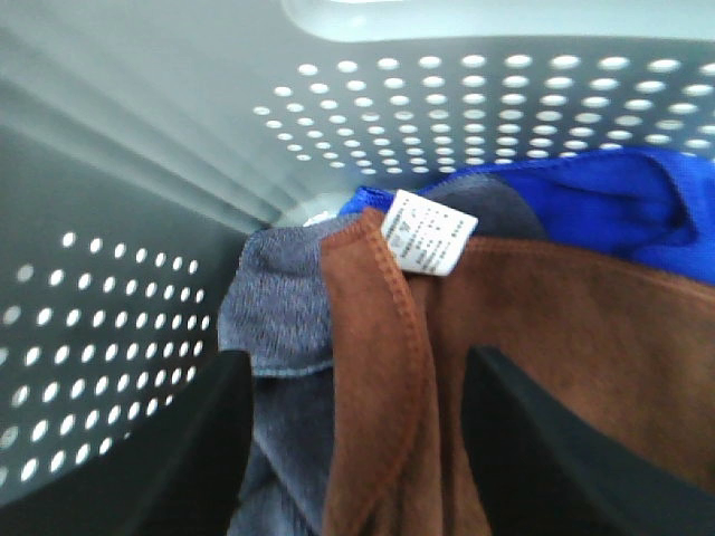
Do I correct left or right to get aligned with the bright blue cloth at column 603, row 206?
Right, I think.

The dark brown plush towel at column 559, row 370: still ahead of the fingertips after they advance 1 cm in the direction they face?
Yes

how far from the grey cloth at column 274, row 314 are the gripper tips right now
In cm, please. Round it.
Approximately 8 cm.

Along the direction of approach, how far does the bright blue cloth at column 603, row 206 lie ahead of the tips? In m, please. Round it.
It's 0.08 m.

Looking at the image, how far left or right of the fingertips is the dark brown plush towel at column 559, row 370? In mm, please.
Just about 56 mm to the right.

